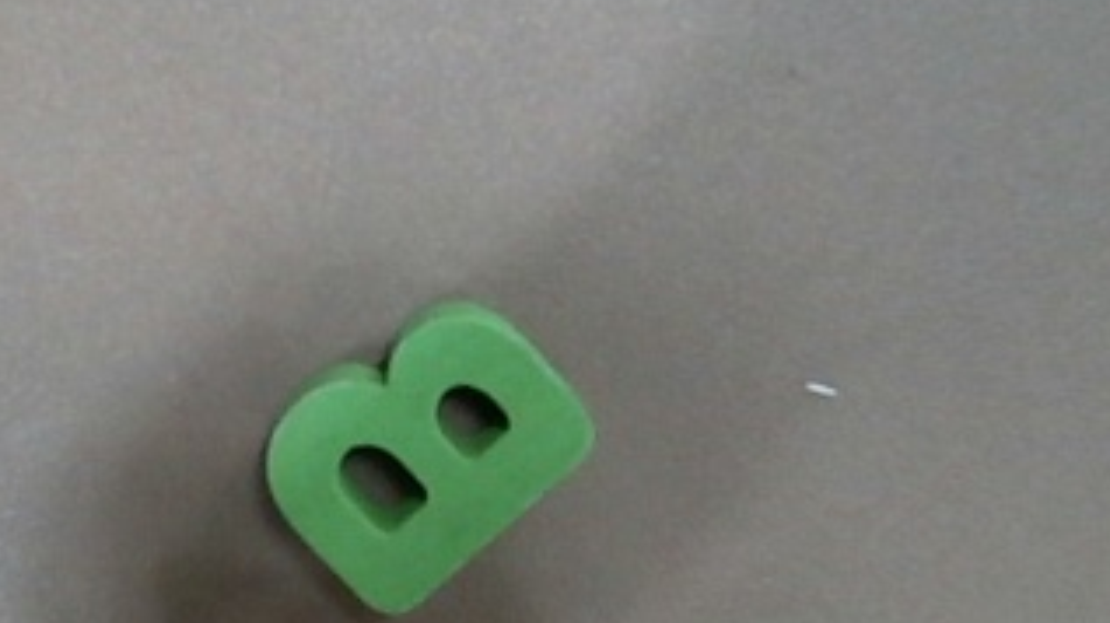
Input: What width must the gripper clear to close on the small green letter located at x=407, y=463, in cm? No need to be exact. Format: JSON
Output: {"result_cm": 3}
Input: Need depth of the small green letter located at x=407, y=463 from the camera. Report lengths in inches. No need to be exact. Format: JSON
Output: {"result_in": 6}
